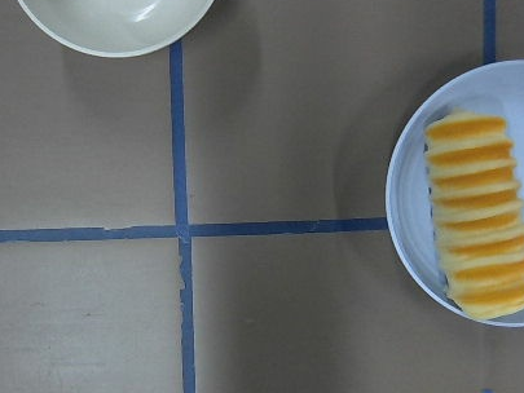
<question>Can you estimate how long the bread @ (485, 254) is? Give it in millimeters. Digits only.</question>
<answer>150</answer>
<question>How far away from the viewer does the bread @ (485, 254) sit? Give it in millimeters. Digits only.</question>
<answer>426</answer>
